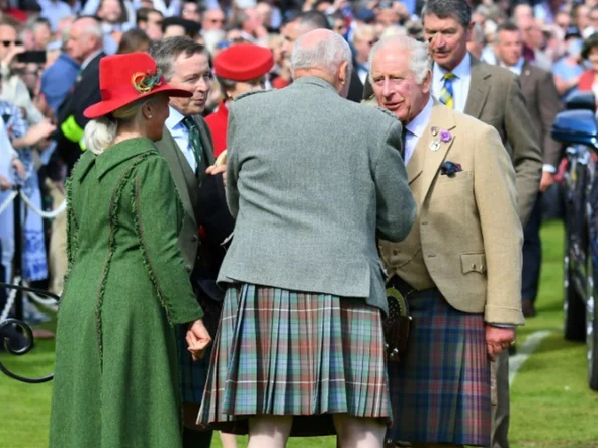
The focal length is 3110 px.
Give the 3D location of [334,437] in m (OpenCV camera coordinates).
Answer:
(0.20, 1.21, 17.58)

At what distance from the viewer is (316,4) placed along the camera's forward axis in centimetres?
4497

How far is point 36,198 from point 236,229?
49.6 feet

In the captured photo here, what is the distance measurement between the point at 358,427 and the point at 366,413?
192mm

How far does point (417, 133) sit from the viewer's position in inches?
491

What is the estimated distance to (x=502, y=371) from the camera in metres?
15.1

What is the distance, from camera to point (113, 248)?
11478 mm

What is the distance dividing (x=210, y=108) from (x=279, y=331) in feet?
47.9

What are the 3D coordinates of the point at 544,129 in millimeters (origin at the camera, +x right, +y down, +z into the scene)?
(2053, -786, 25965)

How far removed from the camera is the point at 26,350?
42.1ft

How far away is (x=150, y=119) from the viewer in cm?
1177

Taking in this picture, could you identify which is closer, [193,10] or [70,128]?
[70,128]

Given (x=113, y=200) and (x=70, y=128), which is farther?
(x=70, y=128)

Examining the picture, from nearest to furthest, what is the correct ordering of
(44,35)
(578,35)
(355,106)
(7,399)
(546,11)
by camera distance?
1. (355,106)
2. (7,399)
3. (44,35)
4. (578,35)
5. (546,11)

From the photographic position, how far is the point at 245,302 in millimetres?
11071

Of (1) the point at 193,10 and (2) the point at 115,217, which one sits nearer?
(2) the point at 115,217

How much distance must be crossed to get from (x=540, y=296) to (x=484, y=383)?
1774 centimetres

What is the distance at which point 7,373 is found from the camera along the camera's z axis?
41.7 feet

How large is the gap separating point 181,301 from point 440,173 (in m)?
1.50

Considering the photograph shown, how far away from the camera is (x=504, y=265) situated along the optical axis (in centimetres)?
1223

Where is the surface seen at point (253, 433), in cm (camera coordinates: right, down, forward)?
(-16, 76, 1127)

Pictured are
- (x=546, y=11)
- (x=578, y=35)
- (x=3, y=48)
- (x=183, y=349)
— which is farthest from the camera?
(x=546, y=11)

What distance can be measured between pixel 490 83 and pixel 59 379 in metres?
4.53
